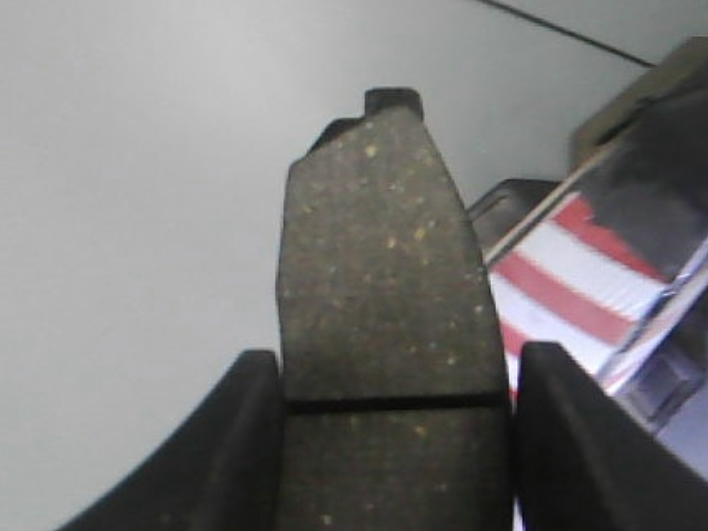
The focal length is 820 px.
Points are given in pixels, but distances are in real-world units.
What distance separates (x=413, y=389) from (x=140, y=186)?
116.3cm

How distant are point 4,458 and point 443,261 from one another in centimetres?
114.8

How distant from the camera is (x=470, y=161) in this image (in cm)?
118.1

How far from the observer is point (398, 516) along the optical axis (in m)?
0.114

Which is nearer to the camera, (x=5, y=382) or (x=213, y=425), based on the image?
(x=213, y=425)

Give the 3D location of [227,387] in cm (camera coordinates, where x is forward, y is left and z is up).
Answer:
(10.5, 1.6, -1.5)

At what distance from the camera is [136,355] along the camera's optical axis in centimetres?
115.3

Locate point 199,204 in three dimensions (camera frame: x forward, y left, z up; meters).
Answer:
(1.207, 0.224, 0.088)

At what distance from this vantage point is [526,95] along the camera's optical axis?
121.1cm

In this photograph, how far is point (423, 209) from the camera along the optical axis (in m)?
0.124

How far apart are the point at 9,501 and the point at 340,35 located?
0.798m

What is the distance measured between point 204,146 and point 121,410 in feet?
1.285

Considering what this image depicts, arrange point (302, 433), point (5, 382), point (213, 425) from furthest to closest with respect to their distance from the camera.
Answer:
1. point (5, 382)
2. point (302, 433)
3. point (213, 425)

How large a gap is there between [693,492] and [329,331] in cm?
5.5

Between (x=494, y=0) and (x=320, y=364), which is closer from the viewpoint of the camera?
(x=320, y=364)

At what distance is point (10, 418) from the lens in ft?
3.770

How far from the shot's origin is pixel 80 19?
1333 mm

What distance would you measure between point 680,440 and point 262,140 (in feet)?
2.319

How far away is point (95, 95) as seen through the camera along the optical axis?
128.6cm

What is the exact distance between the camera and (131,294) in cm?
118.0

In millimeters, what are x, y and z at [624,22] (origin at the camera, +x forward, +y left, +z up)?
(1231, -419, 376)

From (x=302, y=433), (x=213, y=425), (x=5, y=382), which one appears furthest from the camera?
(x=5, y=382)
